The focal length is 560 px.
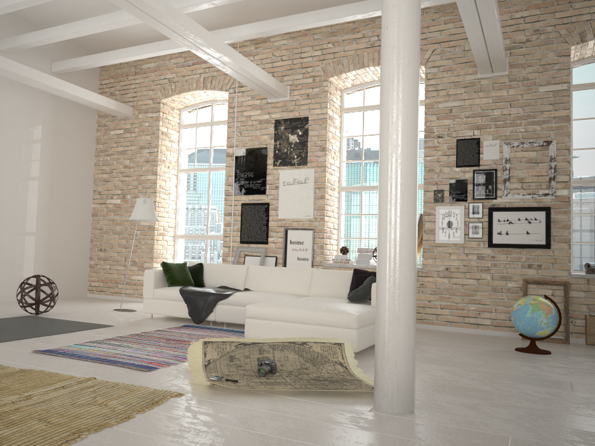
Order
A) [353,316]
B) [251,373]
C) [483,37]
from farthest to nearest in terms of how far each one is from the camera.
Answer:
[483,37], [353,316], [251,373]

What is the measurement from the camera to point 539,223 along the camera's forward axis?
7658 mm

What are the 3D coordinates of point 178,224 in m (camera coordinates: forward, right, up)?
(10.55, -2.28, -0.04)

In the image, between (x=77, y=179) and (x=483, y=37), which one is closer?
(x=483, y=37)

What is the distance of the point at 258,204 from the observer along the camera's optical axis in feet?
30.0

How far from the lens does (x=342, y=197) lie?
9.39m

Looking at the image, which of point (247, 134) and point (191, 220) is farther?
point (191, 220)

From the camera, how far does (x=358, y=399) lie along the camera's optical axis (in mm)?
3747

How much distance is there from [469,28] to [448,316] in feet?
12.3

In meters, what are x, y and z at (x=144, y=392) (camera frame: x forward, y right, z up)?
(3.48, -0.97, -1.09)

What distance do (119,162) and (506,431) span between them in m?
8.70

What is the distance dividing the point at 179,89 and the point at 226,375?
6963 millimetres

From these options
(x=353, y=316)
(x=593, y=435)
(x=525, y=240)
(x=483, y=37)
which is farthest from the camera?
(x=525, y=240)

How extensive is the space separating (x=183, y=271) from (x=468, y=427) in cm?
504

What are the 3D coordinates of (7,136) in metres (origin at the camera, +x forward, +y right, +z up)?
(8.64, -4.77, 1.44)

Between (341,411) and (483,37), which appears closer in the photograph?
(341,411)

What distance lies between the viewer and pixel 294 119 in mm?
9020

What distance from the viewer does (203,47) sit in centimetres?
687

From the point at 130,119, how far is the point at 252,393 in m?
7.87

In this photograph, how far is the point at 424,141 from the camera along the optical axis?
8.26 meters

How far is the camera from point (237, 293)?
273 inches

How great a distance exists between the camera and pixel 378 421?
10.7ft

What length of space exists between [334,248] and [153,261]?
3276mm
